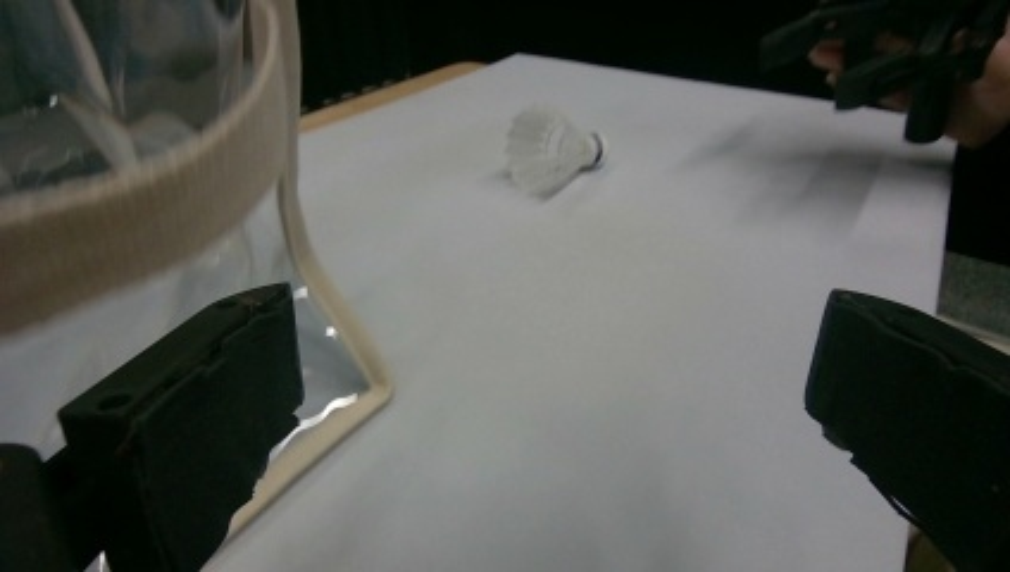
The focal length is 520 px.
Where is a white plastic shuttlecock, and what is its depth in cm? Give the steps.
Location: (551, 148)
Edge pixels: (529, 192), (569, 121)
Size in the image = √((569 − 529)² + (192 − 121)²) = 81 px
True size ≈ 5.9 cm
Depth = focal length × true size ÷ size in the image = 520 × 5.9 ÷ 81 = 37.9 cm
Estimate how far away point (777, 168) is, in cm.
40.8
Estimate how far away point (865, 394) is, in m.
0.077
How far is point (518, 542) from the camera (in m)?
0.178
